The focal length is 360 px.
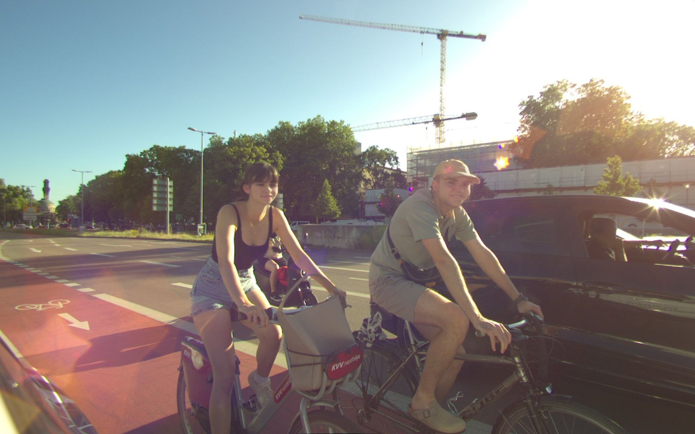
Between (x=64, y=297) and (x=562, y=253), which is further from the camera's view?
(x=64, y=297)

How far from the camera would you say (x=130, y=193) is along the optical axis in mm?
79578

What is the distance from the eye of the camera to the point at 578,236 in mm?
2772

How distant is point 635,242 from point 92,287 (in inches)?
400

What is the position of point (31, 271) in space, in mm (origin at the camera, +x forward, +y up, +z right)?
(11582, -1725, -9973)

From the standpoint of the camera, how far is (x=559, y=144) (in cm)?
5518

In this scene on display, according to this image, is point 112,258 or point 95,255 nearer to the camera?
point 112,258

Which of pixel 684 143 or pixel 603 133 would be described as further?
pixel 684 143

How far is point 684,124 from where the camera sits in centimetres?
5371

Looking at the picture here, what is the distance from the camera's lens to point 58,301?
22.7ft

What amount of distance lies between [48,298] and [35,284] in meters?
2.49

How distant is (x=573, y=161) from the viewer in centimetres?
4861

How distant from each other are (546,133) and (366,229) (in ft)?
192

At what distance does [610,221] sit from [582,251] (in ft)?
3.12

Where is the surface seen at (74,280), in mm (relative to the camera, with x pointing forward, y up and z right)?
(9534, -1657, -7061)

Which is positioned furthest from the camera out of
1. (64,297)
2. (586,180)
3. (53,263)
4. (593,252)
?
(586,180)

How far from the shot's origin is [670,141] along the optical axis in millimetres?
53036

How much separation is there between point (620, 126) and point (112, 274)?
192 feet

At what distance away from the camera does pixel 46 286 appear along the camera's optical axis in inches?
337

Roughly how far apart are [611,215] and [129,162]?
91.7m

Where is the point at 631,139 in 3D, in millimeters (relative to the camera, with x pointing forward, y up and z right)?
(45572, 9392, 36483)

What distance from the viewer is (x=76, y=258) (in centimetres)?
1599

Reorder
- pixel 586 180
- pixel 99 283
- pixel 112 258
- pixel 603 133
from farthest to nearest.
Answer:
1. pixel 603 133
2. pixel 586 180
3. pixel 112 258
4. pixel 99 283
